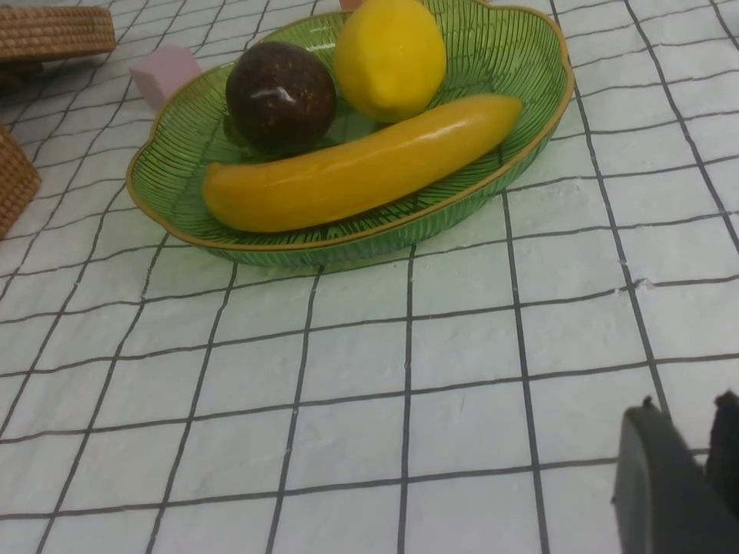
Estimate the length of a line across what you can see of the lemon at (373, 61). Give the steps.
Actual span ≈ 6.5 cm
Endpoints: (332, 61), (446, 61)
Apparent span = 446 − 332 = 114 px
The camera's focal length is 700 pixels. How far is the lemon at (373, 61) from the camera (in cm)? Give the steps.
Distance = focal length × actual span / apparent span = 700 × 6.5 / 114 = 39.9 cm
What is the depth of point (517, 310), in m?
0.303
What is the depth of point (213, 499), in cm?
27.0
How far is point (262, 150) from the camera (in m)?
0.398
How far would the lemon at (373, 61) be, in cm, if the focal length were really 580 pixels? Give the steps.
Distance = focal length × actual span / apparent span = 580 × 6.5 / 114 = 33.1 cm
